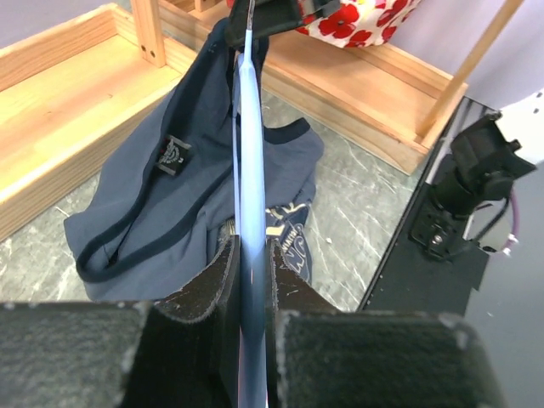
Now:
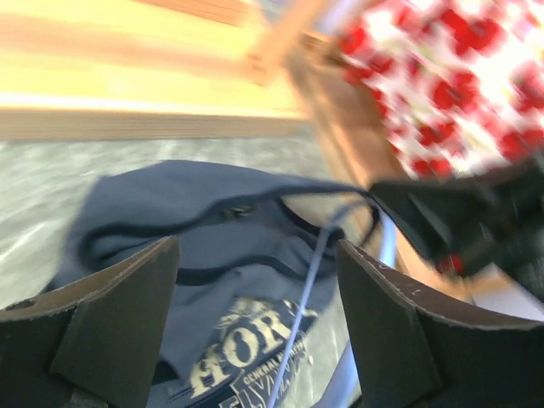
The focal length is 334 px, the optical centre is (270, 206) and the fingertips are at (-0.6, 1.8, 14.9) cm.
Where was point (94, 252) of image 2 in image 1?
[95, 268]
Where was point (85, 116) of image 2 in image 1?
[41, 184]
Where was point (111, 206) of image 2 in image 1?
[84, 231]
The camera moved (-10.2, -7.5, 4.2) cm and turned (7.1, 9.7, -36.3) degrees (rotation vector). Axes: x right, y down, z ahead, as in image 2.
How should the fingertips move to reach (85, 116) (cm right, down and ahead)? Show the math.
Same point in image 1: (41, 184)
Lens distortion: small
Without the rotation = (41, 184) rotated by (-7.1, -9.7, 36.3) degrees = (12, 59)
Disparity in x = 12 - 85 = -73 px
Pixels from centre = 12 - 270 = -258 px
Depth = (focal length · move right - pixels from centre · move ahead) / disparity = (334 · (-10.2) - (-258) · 4.2) / (-73) = (-3406.8 - (-1083.6)) / (-73) = -2323.2 / (-73) = 31.8 cm
Right of the camera ≈ -17.8 cm
Down from the camera ≈ -8.6 cm
From the fingertips = (right, down, depth) - fingertips = (-17.8, -8.6, 31.8) - (-0.6, 1.8, 14.9) = (-17.2, -10.4, 16.9) cm
Between the fingers? no
